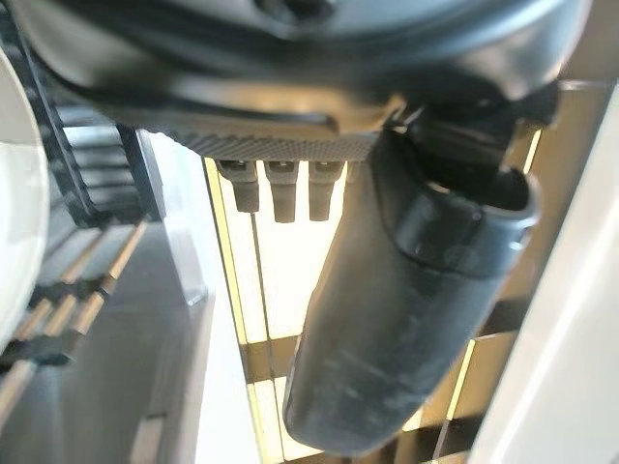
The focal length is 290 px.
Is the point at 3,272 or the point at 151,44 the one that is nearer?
the point at 151,44

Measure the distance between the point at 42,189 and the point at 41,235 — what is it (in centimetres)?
3.2

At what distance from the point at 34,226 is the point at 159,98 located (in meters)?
0.23

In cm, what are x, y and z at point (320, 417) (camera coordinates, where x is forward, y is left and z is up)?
(7.9, 0.1, -4.7)

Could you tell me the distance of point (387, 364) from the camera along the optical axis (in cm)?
6.5

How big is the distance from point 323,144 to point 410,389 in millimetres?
64

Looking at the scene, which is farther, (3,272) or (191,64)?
(3,272)

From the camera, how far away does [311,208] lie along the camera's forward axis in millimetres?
150

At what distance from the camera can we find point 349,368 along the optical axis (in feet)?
0.23

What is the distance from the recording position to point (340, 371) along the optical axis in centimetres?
7.0

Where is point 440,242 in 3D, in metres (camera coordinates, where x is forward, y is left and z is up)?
(0.050, -0.020, 0.000)

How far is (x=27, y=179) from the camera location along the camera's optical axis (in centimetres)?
19.7

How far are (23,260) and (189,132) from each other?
0.23 meters

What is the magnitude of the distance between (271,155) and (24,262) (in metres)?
0.23

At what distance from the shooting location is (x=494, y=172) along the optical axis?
5.3 centimetres

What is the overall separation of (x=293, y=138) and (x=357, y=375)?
0.181 feet

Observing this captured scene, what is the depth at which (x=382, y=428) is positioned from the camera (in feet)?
0.25

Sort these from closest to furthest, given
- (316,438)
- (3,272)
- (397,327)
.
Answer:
(397,327), (316,438), (3,272)

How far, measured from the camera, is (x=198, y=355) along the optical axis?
14.62 inches

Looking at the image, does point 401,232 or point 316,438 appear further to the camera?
point 316,438

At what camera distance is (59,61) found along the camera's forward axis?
0.145ft

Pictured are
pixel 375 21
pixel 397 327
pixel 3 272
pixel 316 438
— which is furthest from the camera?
pixel 3 272

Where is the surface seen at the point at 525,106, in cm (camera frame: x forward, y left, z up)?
(5.0, -3.5, 2.4)
